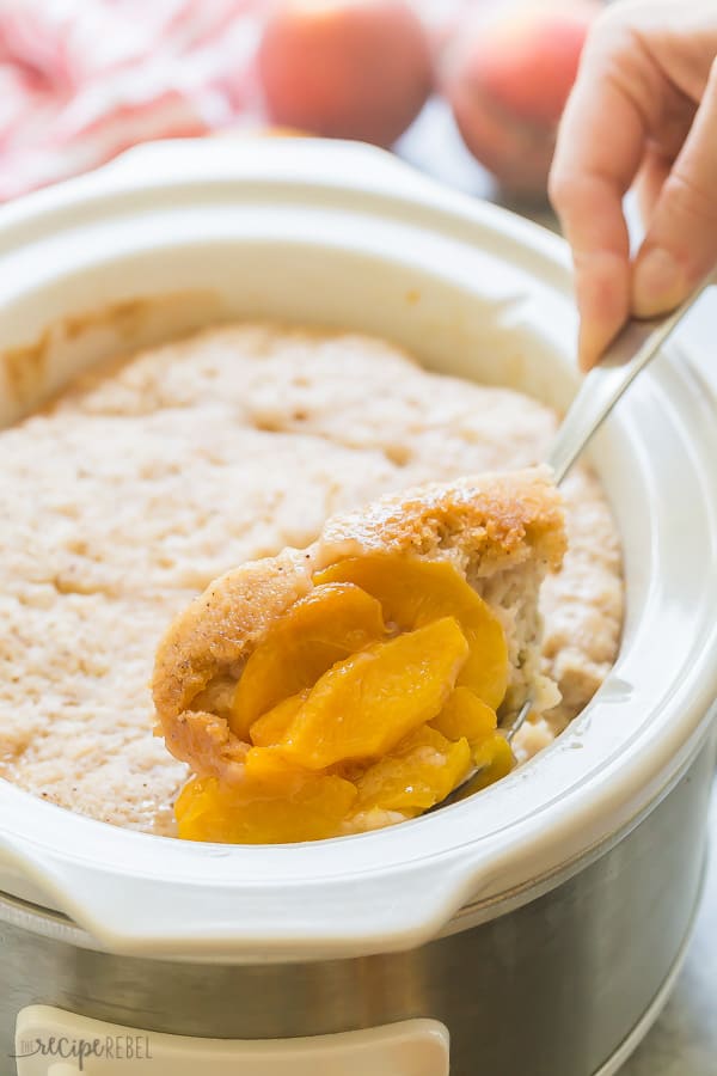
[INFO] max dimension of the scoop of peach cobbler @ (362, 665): 3.9 inches
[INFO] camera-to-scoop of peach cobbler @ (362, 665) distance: 15.1 inches
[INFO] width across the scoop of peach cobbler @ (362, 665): 2.3 inches
